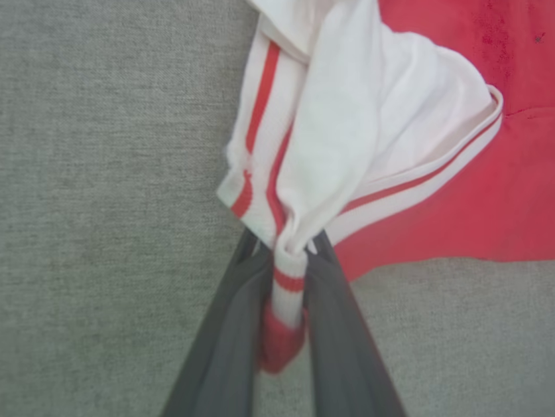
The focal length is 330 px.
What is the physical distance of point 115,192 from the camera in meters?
0.135

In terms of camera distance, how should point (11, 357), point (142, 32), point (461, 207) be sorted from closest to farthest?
point (11, 357) < point (142, 32) < point (461, 207)

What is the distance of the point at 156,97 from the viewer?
14.3cm

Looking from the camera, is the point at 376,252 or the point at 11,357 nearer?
the point at 11,357

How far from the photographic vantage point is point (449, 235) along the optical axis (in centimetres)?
16.8

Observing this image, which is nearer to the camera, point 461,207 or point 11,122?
point 11,122

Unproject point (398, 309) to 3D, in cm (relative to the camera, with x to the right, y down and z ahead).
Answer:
(6.1, 5.0, 16.2)

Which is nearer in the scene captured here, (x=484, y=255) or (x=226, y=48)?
(x=226, y=48)

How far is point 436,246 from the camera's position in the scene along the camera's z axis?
167 millimetres

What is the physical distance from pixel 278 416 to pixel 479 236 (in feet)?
0.447

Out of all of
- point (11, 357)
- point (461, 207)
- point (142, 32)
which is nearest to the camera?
point (11, 357)

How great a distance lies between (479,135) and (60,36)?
196 millimetres

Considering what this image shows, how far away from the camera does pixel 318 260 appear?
0.078 m

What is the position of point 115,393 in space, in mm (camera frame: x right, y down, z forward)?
(-62, 70, 131)

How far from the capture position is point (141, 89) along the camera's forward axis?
142mm

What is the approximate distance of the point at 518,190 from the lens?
0.584 feet

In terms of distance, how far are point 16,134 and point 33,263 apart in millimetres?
51

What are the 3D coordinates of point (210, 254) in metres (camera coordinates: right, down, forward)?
(-0.028, 0.019, 0.141)

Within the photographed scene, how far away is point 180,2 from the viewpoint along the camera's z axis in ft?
0.496

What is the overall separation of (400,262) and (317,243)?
0.313 ft

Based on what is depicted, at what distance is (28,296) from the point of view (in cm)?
12.5

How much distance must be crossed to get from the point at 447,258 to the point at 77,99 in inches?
7.50
